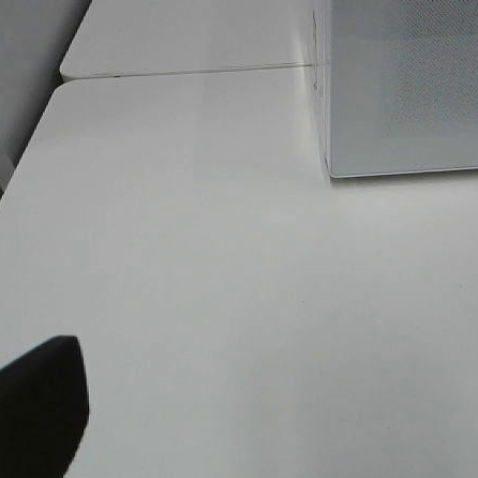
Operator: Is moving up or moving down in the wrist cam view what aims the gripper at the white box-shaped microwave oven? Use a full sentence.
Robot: To face the white box-shaped microwave oven head-on, the arm should shift in its camera frame up.
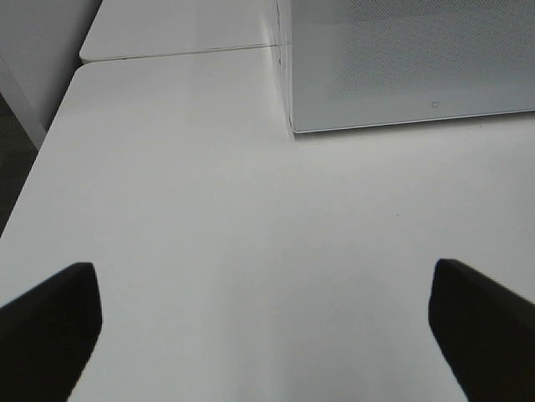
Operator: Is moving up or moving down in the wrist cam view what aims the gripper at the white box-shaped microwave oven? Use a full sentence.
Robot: To face the white box-shaped microwave oven head-on, the arm should shift in its camera frame up.
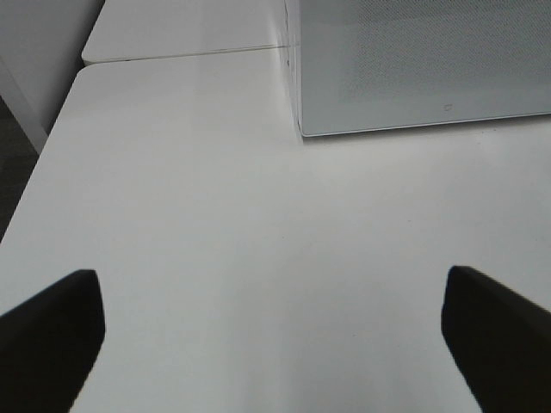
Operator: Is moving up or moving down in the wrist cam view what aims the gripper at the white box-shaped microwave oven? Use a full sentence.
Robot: To face the white box-shaped microwave oven head-on, the arm should shift in its camera frame up.
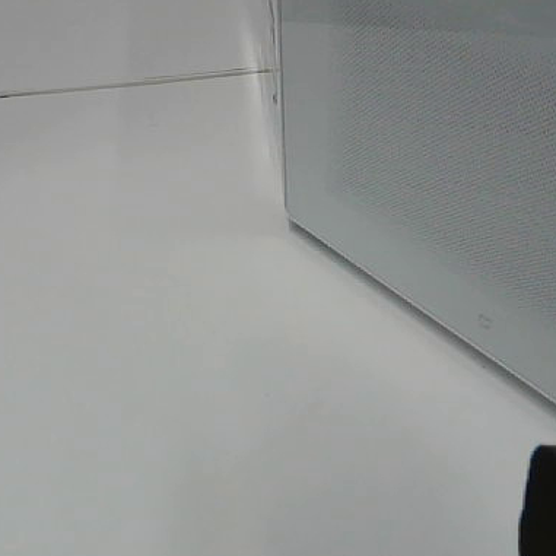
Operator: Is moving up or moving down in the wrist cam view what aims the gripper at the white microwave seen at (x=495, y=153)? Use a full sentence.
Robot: To face the white microwave head-on, the arm should shift in its camera frame up.
